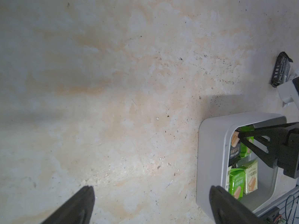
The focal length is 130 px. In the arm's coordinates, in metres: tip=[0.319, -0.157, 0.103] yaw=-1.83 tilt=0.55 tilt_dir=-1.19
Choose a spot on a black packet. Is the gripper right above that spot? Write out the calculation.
Black packet: at (280, 71)
Where the gripper would land: (117, 144)
Offset right in the picture ≈ 0.389 m
Offset up in the picture ≈ 0.114 m
Picture right, in the arm's axes = (cos(yaw), sin(yaw)) = (cos(-1.83), sin(-1.83)) = (-0.256, -0.967)
Picture up, in the arm's axes = (-sin(yaw), cos(yaw)) = (0.967, -0.256)
Move = offset right × picture right + offset up × picture up = 0.389 × (-0.256, -0.967) + 0.114 × (0.967, -0.256) = (0.011, -0.405) m
Goal = tip + move = (0.319, -0.157) + (0.011, -0.405) = (0.330, -0.562) m
Distance to move = √(0.011² + (-0.405)²) = 0.405 m
Lined up (within 0.02 m)? 0.405 ≥ 0.02, so no
